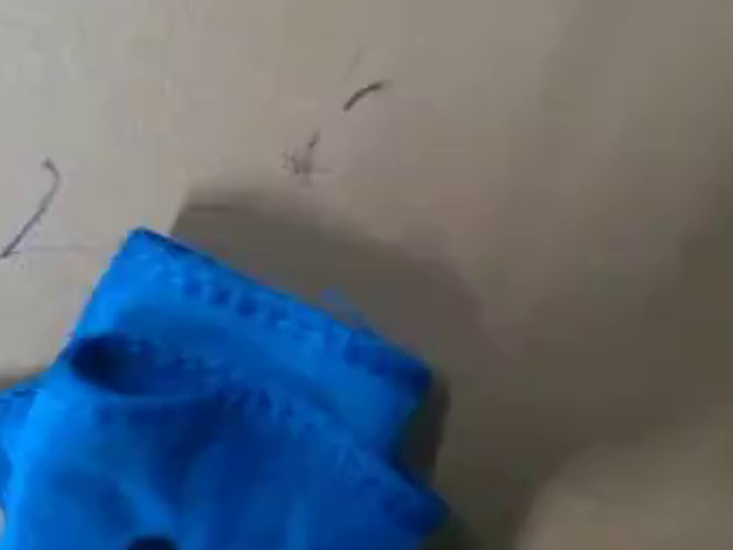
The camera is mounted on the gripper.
Can you see the bunched blue cloth? Return JSON. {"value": true}
depth of point (x=355, y=97)
(Unit: cm) A rough figure will do. Return JSON. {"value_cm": 13}
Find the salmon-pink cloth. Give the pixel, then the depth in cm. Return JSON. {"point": null, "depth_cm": null}
